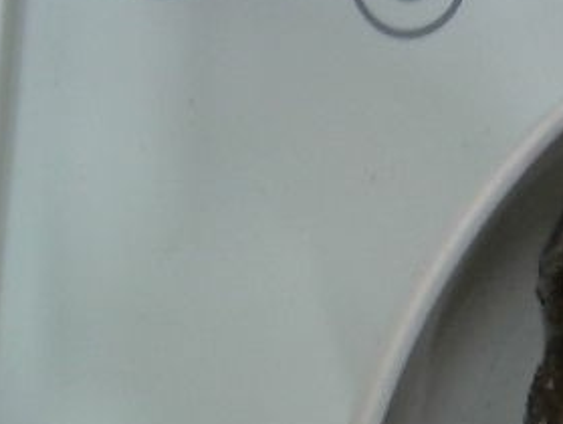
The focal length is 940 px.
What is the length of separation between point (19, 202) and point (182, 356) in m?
0.055

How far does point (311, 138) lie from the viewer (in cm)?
24.3

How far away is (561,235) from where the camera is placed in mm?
200

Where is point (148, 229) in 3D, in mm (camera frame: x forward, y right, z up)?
(230, -33, -4)

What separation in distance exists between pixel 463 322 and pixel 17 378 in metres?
0.105

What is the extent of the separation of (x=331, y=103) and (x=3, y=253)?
0.091 metres

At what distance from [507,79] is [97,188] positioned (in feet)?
0.375

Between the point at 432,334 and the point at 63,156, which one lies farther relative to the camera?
the point at 63,156

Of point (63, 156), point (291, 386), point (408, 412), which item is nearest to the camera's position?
point (408, 412)

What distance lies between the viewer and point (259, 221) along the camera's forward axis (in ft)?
0.786

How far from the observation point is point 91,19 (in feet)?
0.736

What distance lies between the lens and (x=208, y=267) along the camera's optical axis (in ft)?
0.772

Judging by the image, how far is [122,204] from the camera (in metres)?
0.228

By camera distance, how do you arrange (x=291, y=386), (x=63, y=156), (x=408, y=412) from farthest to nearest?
(x=291, y=386) → (x=63, y=156) → (x=408, y=412)

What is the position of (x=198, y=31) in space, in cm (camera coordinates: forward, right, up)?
(23.3, -2.0, 4.4)

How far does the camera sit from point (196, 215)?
0.234 meters

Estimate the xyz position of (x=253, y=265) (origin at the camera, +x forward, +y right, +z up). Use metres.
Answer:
(0.239, -0.007, -0.014)

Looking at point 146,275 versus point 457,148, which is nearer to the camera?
point 146,275

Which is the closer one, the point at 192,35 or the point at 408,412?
the point at 408,412

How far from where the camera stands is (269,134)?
240 millimetres

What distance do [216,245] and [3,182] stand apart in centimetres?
5.4

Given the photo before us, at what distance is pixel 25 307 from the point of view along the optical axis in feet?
0.725

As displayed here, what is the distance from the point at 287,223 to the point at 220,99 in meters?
0.036
